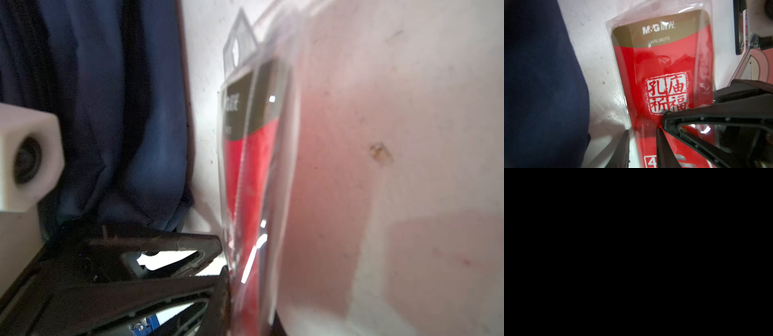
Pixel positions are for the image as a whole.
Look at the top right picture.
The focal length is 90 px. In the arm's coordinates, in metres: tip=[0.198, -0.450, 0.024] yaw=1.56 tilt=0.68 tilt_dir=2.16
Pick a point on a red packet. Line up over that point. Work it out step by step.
Red packet: pixel (661, 65)
Going straight down, the gripper lands at: (637, 134)
Gap right in the picture ~ 0.013 m
Gap up in the picture ~ 0.066 m
Picture right, in the arm's axes = (cos(yaw), sin(yaw)) = (cos(1.56), sin(1.56)) = (0.011, 1.000)
Picture up, in the arm's axes = (-sin(yaw), cos(yaw)) = (-1.000, 0.011)
Move = gap right * picture right + gap up * picture up = 0.013 * (0.011, 1.000) + 0.066 * (-1.000, 0.011) = (-0.066, 0.014) m
New position = tip + move = (0.198, -0.450) + (-0.066, 0.014) = (0.132, -0.436) m
Distance to move = sqrt((-0.066)**2 + 0.014**2) = 0.067 m
Lined up already (within 0.02 m)? 0.067 >= 0.02, so no
